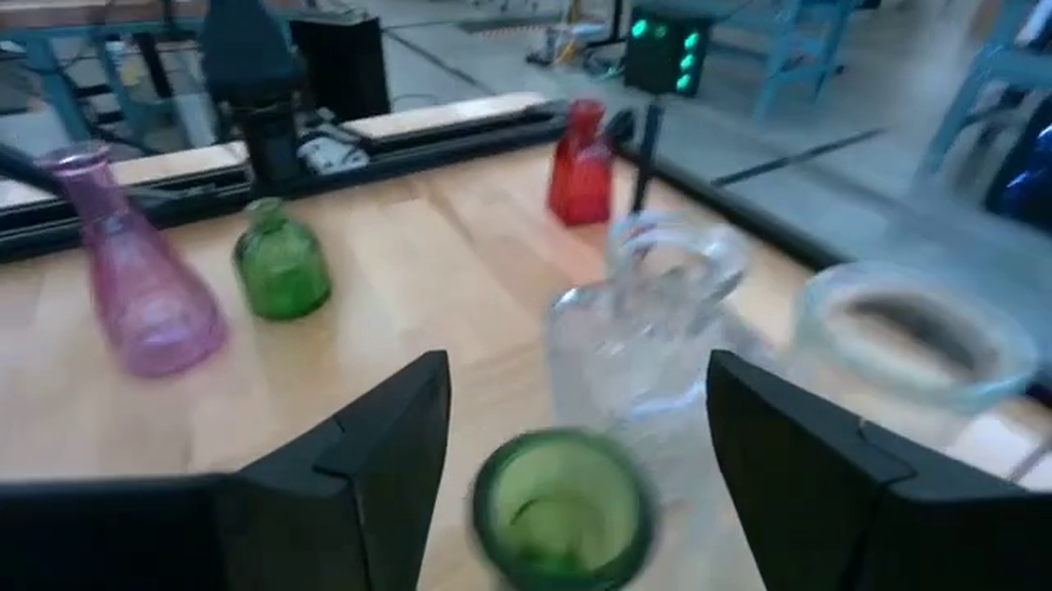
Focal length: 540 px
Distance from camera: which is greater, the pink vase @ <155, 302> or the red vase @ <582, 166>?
The red vase is further.

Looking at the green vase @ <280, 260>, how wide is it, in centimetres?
roughly 6.1 cm

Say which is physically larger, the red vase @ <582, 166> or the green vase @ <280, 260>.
It's the red vase.

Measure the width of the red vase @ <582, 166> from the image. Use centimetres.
5.3 cm or so.

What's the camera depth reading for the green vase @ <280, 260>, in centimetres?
38.5 cm or so.

